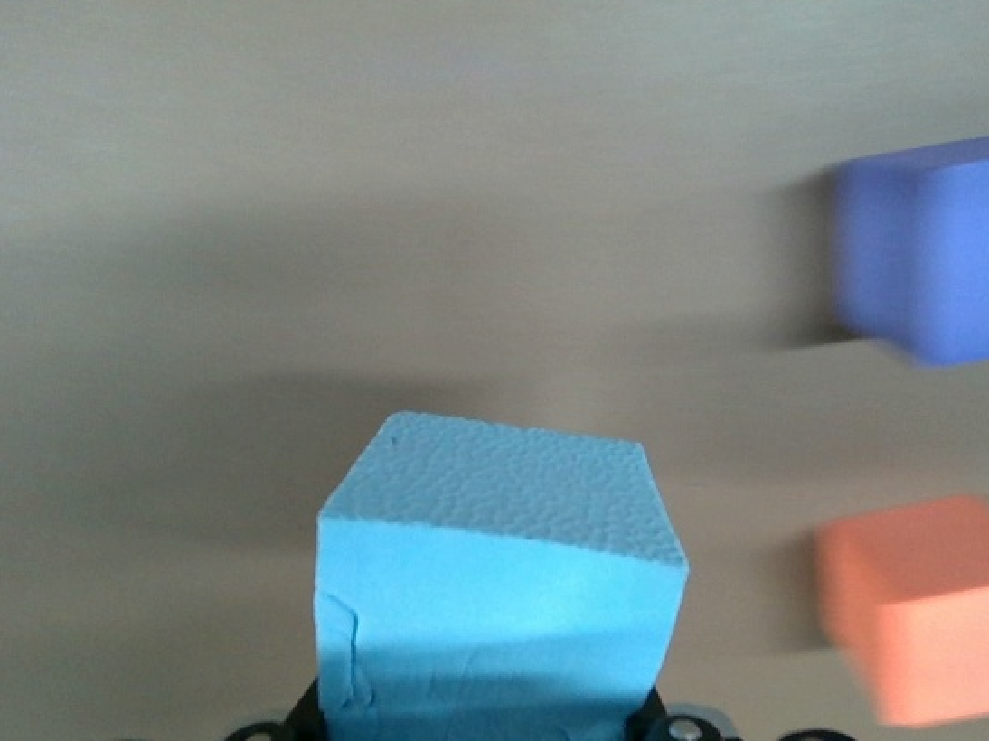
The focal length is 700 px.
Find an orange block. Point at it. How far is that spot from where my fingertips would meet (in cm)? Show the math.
Where the fingertips would meet: at (488, 665), depth ≈ 16.4 cm
Orange block: at (950, 608), depth ≈ 25.3 cm
Forward = object depth − fingertip depth = 25.3 − 16.4 = 8.9 cm
Right of the fingertips ≈ 16.3 cm
Down from the fingertips ≈ 1.2 cm
Distance = √(forward² + right² + down²) = √(8.9² + 16.3² + 1.2²) = 18.6 cm
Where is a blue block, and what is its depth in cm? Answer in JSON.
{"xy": [496, 635], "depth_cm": 11.7}
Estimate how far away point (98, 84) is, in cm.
23.6
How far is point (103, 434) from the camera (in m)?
0.286
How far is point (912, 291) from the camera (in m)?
0.208
